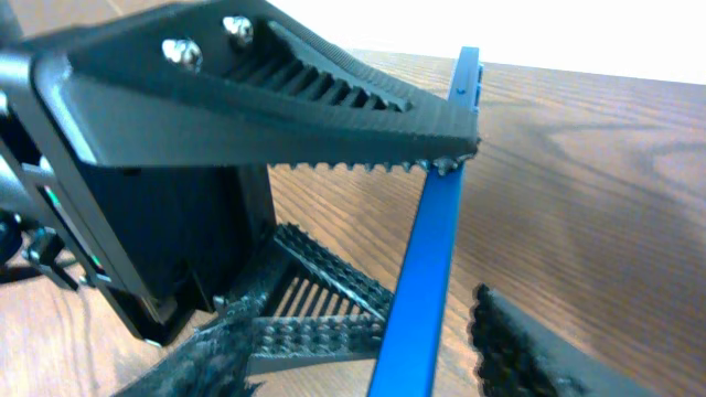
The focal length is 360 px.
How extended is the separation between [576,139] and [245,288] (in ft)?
1.128

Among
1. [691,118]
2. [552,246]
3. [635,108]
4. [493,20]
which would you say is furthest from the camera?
[493,20]

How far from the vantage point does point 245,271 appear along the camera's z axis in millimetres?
144

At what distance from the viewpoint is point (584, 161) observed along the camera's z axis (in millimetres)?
326

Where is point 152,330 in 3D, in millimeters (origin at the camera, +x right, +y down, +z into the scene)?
(-69, 47, 125)

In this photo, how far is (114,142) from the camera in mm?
60

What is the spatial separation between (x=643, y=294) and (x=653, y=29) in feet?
0.803

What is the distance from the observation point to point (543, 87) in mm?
401

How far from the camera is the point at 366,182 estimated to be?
42.0 centimetres

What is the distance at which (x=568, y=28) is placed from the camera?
0.371 meters

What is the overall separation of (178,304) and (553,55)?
44.9 centimetres

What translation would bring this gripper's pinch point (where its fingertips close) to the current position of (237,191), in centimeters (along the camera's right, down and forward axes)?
(-4.0, -3.7, 3.3)

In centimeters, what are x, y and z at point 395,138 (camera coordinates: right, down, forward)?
(0.8, -1.1, 6.5)

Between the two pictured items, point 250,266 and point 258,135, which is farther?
point 250,266

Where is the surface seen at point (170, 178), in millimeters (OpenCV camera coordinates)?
(-47, -5, 94)

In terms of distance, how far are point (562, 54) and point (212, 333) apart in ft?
1.497

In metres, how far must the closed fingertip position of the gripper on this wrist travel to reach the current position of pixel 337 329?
0.032

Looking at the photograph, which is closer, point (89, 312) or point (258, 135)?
point (258, 135)

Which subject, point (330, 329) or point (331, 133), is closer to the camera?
point (331, 133)

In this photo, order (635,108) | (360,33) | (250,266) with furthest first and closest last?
(360,33) > (635,108) > (250,266)

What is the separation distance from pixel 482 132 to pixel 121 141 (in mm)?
389

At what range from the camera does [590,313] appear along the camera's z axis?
9.89 inches

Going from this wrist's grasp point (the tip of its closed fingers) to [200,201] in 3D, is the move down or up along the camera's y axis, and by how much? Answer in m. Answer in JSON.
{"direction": "up", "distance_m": 0.034}

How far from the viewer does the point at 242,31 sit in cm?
8.6

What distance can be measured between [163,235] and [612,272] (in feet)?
0.978

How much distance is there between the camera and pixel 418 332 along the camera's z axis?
0.061m

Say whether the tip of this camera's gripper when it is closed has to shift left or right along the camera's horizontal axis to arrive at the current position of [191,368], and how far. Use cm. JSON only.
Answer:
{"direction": "left", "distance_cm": 2.8}
